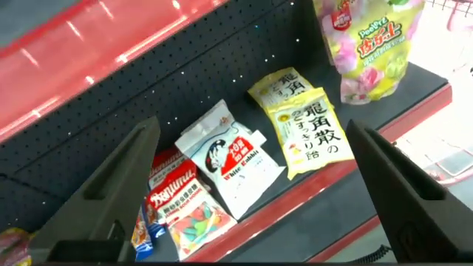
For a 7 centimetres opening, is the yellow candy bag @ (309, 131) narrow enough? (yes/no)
no
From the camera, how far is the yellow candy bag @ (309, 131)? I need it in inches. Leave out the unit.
19.7
